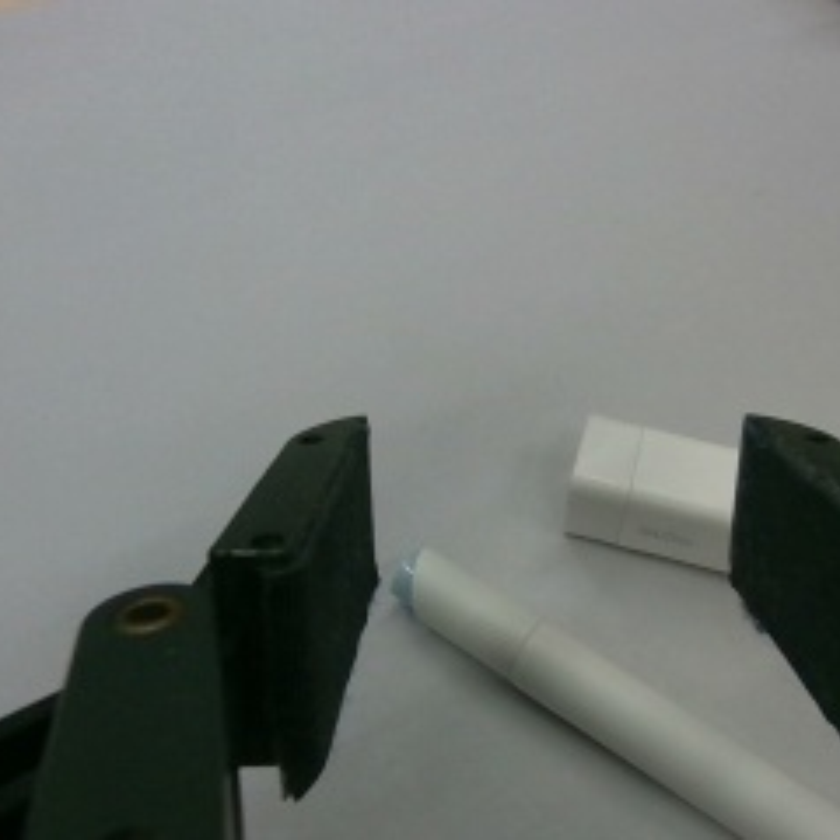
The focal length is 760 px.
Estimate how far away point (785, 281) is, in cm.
21.8
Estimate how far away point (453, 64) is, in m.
0.286
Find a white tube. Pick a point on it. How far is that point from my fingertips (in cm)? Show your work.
Where the fingertips would meet: at (557, 470), depth ≈ 11.4 cm
White tube: at (726, 782), depth ≈ 12.4 cm
Ahead = object depth - fingertip depth = 12.4 - 11.4 = 1.0 cm
Right of the fingertips ≈ 2.9 cm
Down from the fingertips ≈ 5.2 cm
Straight-line distance = sqrt(ahead^2 + right^2 + down^2) = sqrt(1.0^2 + 2.9^2 + 5.2^2) = 6.0 cm
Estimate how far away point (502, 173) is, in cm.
24.5
